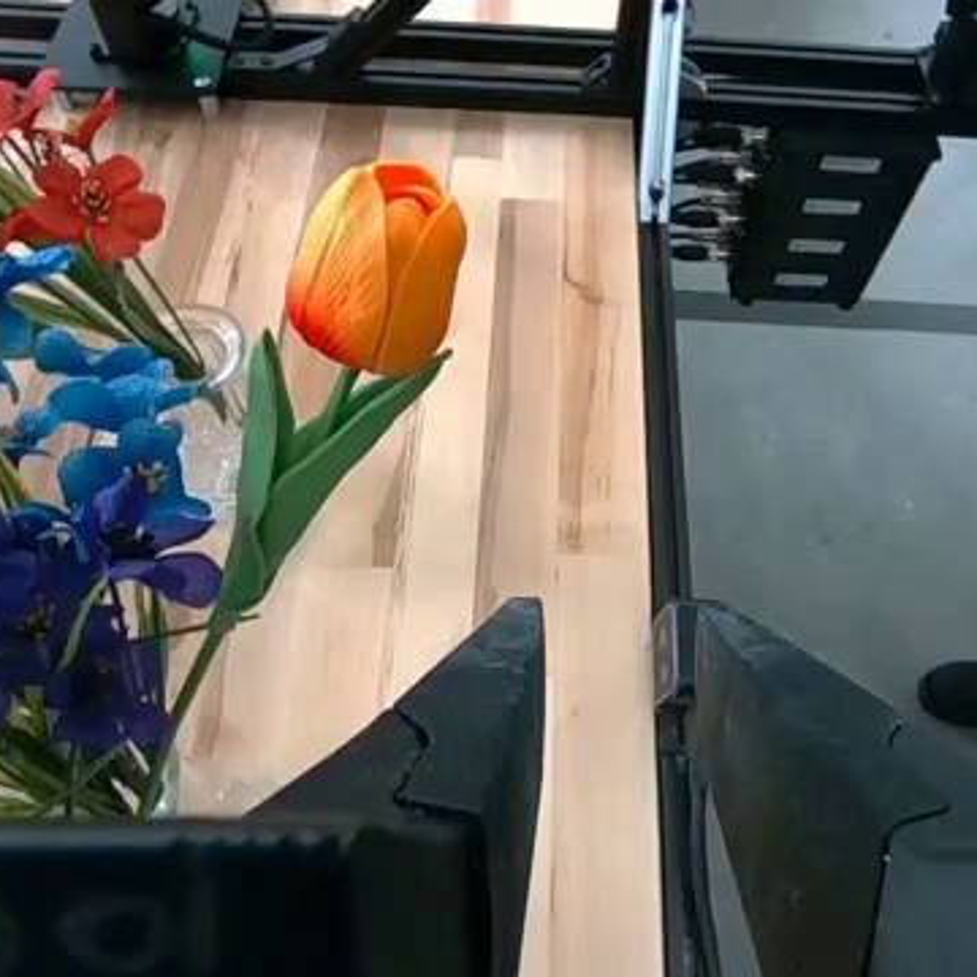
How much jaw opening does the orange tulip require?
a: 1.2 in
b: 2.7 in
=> a: 1.2 in
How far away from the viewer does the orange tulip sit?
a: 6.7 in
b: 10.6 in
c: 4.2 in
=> a: 6.7 in
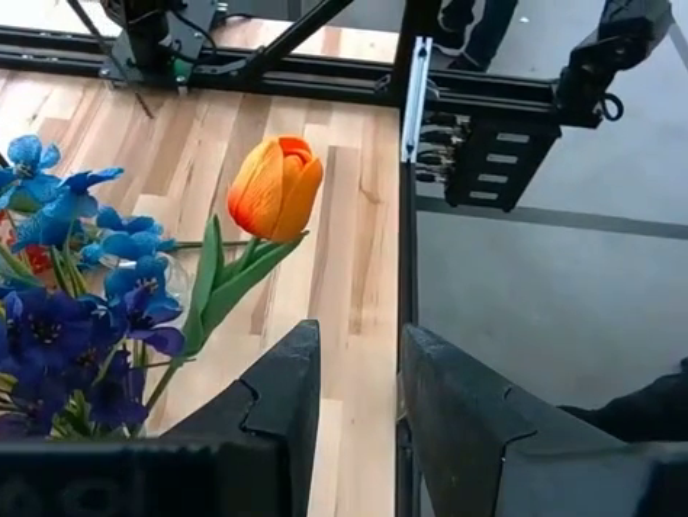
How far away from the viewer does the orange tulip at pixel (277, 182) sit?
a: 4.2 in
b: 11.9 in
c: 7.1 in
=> c: 7.1 in
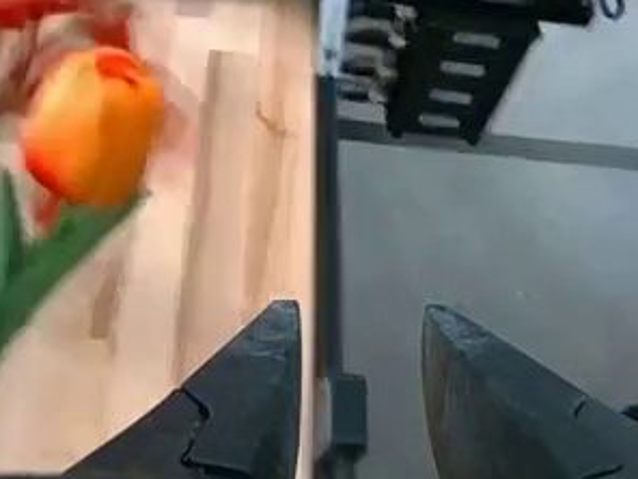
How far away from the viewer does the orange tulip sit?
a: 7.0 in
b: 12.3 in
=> a: 7.0 in
